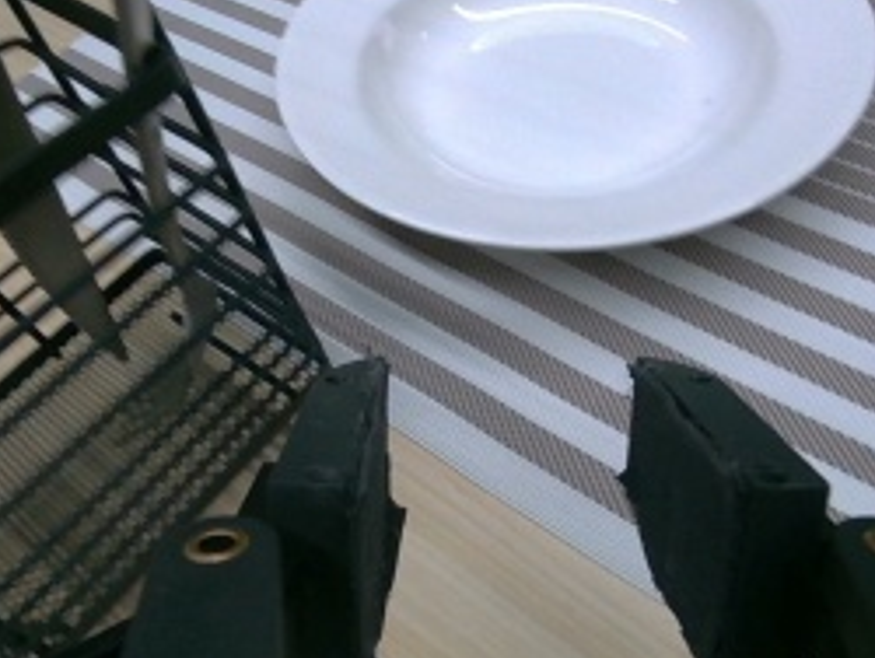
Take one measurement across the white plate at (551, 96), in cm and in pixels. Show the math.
Actual size ≈ 19.3 cm
Edge pixels: (278, 99), (869, 99)
Apparent size = 869 - 278 = 591 px
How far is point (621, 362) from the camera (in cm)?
23.5
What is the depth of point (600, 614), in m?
0.196
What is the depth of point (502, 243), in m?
0.218
